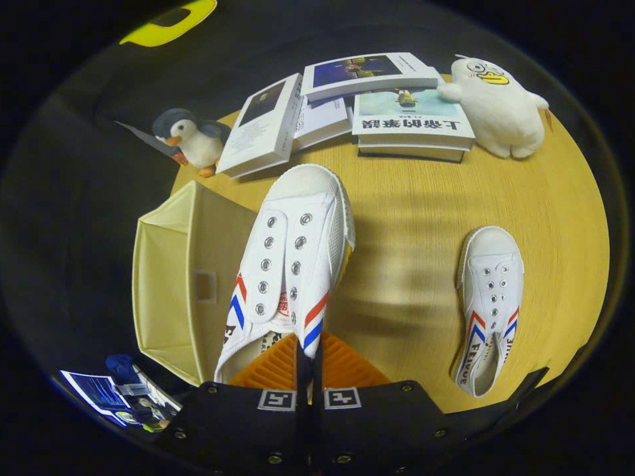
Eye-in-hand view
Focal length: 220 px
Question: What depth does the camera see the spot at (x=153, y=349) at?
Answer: 23.1cm

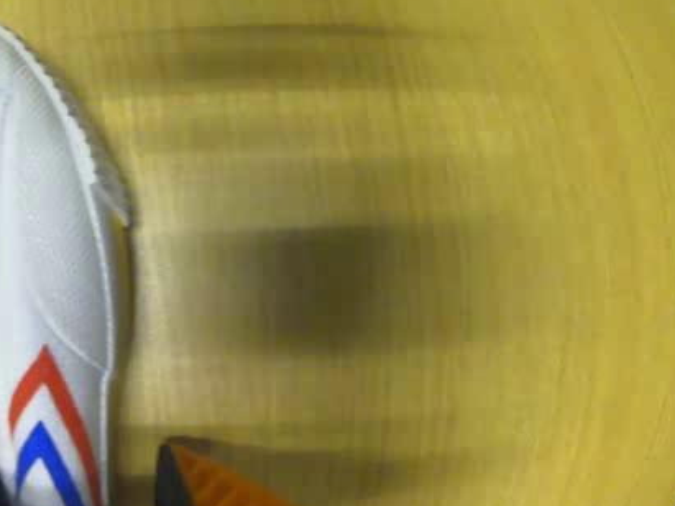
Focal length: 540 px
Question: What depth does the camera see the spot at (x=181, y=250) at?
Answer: 15.1cm

